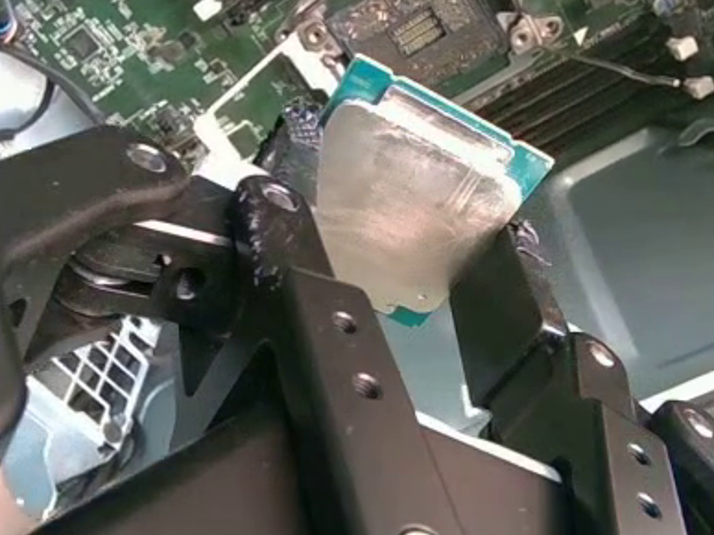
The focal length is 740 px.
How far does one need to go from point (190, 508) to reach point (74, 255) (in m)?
0.047

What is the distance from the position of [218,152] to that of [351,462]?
228 millimetres

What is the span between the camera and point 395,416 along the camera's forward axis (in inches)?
3.04

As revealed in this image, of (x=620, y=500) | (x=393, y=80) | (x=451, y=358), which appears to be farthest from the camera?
(x=451, y=358)

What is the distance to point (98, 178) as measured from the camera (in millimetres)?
93

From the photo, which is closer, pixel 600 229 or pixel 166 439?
pixel 600 229

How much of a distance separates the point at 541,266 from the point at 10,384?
0.343ft

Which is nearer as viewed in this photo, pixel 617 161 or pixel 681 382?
pixel 681 382

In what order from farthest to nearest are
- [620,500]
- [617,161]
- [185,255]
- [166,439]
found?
[166,439], [617,161], [185,255], [620,500]

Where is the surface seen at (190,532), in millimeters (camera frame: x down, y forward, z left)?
(22, 62, 14)

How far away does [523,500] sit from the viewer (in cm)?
8.6

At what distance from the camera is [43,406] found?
31.8 centimetres

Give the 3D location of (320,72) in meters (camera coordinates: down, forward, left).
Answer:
(-0.080, 0.298, 0.015)

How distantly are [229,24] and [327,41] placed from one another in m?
0.041

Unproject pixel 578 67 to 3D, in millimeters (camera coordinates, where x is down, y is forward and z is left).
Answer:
(-84, 305, -93)

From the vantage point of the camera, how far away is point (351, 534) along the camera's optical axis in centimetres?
6.2

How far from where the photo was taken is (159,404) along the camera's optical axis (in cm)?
40.0

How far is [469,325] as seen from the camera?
0.147 meters

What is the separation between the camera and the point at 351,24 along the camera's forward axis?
294mm

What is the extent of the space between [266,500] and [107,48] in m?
0.280

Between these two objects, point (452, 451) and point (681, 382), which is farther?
point (681, 382)

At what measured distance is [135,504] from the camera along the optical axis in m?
0.062

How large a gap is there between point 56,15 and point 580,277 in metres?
0.236
